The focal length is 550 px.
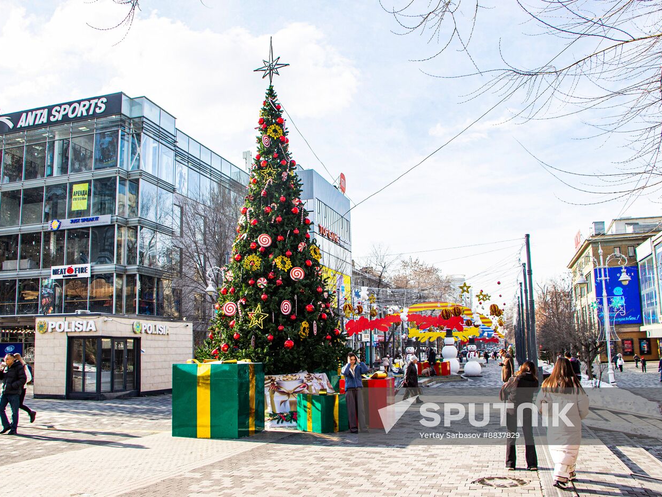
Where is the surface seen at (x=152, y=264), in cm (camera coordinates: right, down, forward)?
(-1013, 92, 3144)

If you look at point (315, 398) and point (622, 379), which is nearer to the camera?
point (315, 398)

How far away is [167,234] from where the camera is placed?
108ft

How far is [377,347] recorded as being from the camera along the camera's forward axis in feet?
206

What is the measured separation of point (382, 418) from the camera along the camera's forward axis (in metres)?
12.8

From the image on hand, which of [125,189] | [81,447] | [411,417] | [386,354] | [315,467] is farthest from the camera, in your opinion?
[386,354]

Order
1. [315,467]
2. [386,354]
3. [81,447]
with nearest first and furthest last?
[315,467] → [81,447] → [386,354]

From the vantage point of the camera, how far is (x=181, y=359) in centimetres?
2664

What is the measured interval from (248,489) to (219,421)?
14.3ft

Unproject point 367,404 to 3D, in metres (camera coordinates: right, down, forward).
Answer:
(0.83, 3.53, 12.59)

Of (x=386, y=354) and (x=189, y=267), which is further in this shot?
(x=386, y=354)

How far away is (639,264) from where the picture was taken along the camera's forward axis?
57.6m

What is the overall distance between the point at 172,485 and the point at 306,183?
42199 millimetres

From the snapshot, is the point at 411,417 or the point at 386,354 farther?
the point at 386,354

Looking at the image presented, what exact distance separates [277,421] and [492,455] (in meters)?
5.37

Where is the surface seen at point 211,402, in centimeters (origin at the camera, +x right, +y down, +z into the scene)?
(-243, 313, 1130)

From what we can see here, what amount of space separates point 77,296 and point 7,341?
409 inches

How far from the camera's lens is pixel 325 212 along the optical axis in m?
52.2

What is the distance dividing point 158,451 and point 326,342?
5.24m

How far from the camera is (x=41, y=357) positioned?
73.7 feet

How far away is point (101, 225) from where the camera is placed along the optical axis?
30.2 m

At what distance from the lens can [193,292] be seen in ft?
106

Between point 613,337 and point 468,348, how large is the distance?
22042mm
